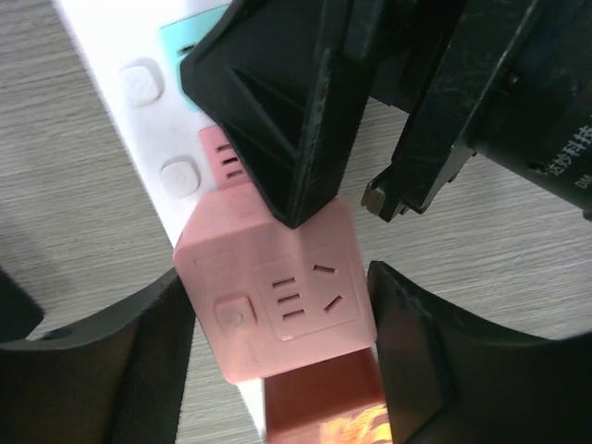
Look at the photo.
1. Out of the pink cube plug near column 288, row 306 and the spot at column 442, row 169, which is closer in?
The spot at column 442, row 169.
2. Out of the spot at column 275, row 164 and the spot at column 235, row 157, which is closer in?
The spot at column 275, row 164.
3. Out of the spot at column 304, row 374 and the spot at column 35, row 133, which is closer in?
The spot at column 304, row 374.
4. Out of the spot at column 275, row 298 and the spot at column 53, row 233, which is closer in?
The spot at column 275, row 298.
